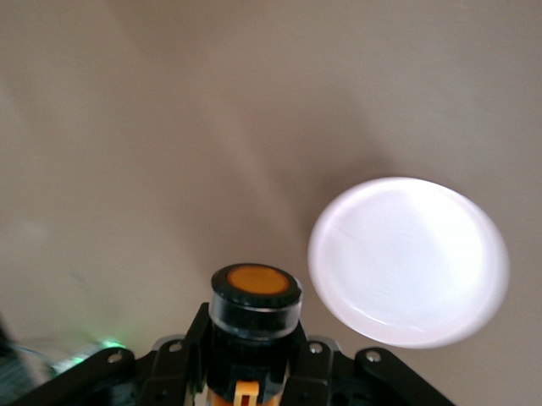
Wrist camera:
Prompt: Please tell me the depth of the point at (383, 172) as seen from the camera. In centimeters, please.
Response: 34.4

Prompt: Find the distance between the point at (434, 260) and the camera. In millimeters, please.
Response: 339

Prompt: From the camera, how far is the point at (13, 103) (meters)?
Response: 0.500

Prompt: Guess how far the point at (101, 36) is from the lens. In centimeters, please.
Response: 42.4

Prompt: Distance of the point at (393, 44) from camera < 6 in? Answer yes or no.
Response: no

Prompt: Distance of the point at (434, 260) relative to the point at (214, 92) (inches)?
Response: 12.2

